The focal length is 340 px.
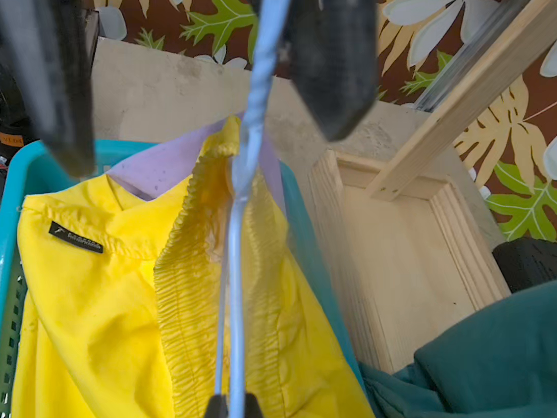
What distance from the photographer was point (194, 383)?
0.199 metres

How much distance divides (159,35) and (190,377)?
593 millimetres

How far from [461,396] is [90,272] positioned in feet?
0.805

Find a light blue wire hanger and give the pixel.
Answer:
(235, 258)

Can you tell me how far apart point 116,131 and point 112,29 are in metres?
0.253

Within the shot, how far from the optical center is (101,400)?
18.2 cm

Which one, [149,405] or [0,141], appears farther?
[0,141]

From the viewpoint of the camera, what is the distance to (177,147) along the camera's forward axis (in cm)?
29.8

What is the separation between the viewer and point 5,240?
0.214 meters

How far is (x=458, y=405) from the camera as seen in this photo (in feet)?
0.722

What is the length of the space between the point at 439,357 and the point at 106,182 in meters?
0.288

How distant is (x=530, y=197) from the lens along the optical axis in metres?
0.675

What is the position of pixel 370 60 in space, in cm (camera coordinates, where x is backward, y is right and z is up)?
(-6.7, 1.6, 2.5)

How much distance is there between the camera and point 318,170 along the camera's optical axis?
0.521m

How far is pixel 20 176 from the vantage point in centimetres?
24.4

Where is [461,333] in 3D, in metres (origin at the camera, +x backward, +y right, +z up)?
(-0.230, 0.111, -0.072)

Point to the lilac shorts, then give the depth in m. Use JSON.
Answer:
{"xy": [166, 162], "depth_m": 0.299}

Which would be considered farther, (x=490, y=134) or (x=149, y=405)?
(x=490, y=134)

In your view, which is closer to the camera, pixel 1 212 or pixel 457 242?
pixel 1 212
